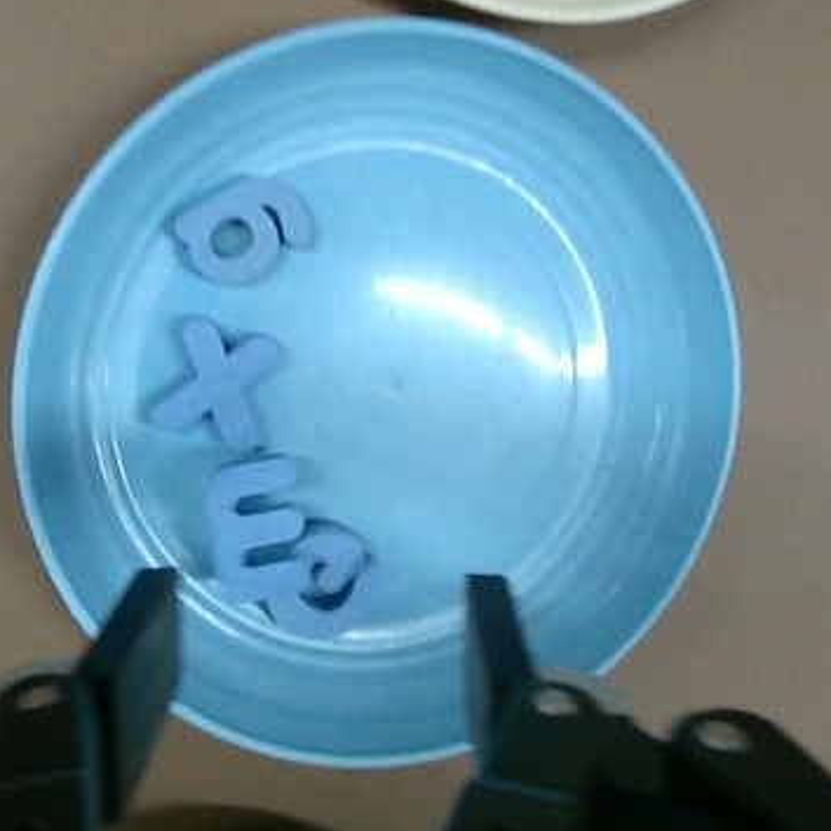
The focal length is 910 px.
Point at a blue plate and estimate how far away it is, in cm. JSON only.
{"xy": [627, 409], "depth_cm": 27.4}
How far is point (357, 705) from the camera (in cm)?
25.1
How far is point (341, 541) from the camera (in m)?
0.255
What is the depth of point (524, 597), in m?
0.270
